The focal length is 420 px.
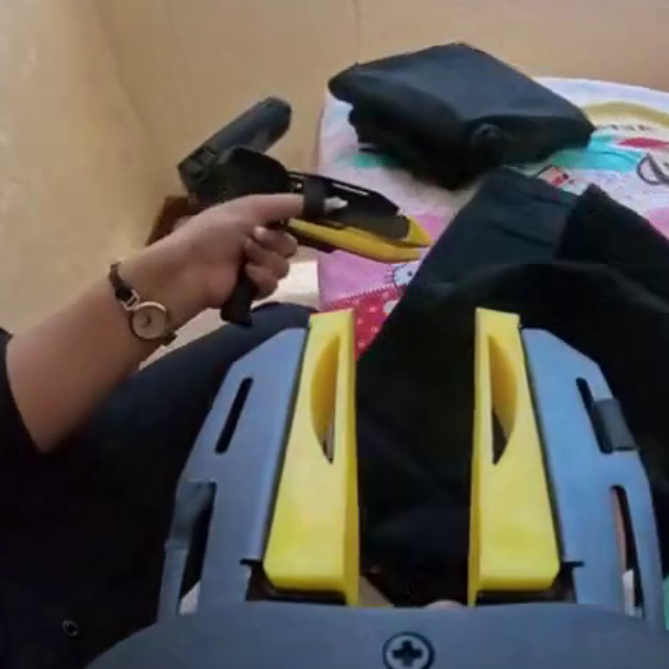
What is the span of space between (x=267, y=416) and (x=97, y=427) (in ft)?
1.265

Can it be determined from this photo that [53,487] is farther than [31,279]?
No

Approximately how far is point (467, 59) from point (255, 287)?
0.672 metres

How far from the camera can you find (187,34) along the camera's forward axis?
1.146 meters

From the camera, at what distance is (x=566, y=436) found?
7.4cm

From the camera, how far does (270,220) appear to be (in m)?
0.316

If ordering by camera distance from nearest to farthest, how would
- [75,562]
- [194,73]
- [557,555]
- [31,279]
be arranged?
[557,555] < [75,562] < [31,279] < [194,73]

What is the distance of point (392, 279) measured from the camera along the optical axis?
484 millimetres

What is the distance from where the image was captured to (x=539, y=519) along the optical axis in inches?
2.43

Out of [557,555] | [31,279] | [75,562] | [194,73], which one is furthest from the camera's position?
[194,73]

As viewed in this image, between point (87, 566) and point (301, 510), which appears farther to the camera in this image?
point (87, 566)

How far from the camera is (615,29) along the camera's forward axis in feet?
3.344

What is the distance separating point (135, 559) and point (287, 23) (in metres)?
1.401

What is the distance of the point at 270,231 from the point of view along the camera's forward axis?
0.318 meters

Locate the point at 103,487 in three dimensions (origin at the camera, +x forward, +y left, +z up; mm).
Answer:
(357, 218, -139)

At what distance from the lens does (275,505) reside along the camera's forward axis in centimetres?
7.2

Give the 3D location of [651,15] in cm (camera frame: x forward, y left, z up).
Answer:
(94.9, -105.7, 113.5)

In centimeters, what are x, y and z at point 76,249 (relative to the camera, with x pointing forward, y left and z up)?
(109.6, 74.0, 23.2)

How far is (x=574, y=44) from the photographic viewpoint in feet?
3.584

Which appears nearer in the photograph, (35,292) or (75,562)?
(75,562)

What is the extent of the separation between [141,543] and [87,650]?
12.1cm

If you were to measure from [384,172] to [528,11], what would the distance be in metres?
1.041

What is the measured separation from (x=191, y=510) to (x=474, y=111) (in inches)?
24.67
